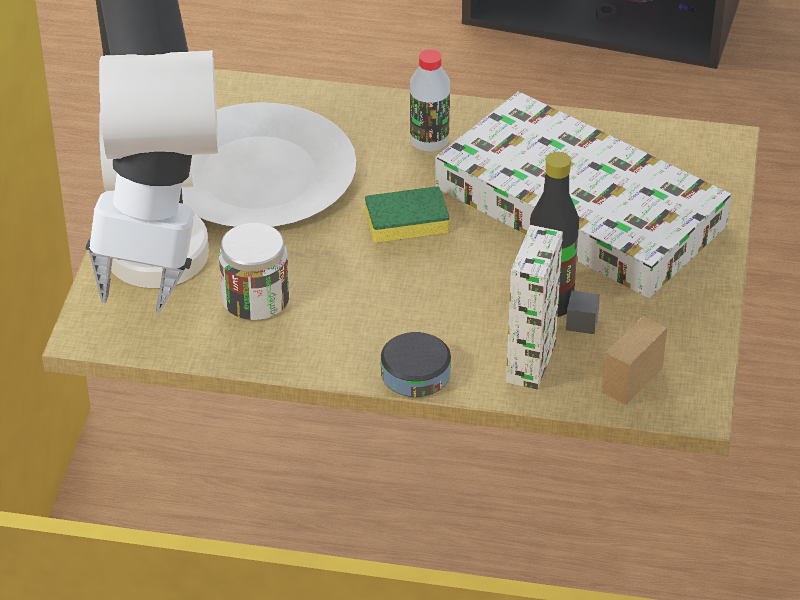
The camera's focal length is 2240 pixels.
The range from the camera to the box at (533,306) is 2.63 m.
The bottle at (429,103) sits 3.00 m from the camera.
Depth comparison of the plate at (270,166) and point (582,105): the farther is point (582,105).
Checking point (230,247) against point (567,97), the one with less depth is point (230,247).
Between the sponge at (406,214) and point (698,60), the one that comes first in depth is the sponge at (406,214).
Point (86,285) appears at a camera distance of 2.86 m.
